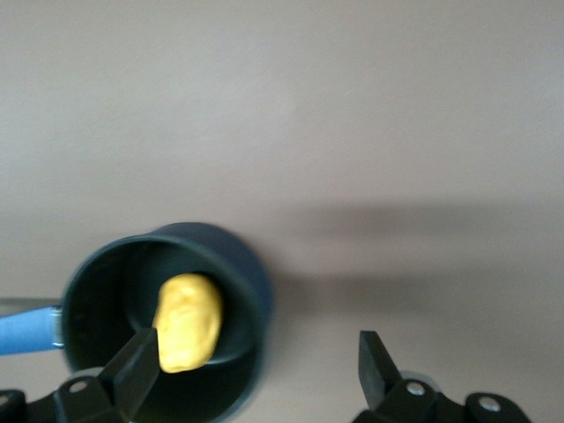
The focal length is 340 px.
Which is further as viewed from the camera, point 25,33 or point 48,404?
point 25,33

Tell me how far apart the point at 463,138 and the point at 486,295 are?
5.81 inches

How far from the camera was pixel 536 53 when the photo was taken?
282mm

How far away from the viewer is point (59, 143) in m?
0.340

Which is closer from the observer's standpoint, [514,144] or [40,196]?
[514,144]

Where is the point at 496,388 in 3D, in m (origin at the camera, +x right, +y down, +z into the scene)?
(0.208, 0.172, 0.331)

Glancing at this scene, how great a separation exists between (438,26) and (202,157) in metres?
0.237

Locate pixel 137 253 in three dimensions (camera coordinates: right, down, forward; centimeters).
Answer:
(-14.3, 3.9, 33.0)

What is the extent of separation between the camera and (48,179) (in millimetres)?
347

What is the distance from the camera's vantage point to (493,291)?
0.316 metres

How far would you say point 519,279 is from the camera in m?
0.312

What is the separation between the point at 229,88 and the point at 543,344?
0.379 meters

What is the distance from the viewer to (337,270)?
1.082ft

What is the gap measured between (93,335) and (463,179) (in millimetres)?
359

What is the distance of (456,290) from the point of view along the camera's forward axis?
320 millimetres

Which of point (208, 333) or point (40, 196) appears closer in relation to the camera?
point (208, 333)

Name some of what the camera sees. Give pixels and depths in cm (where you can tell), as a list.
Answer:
- pot [243,264]
- potato [188,322]: 28.2 cm

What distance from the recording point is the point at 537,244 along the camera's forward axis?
0.305 m
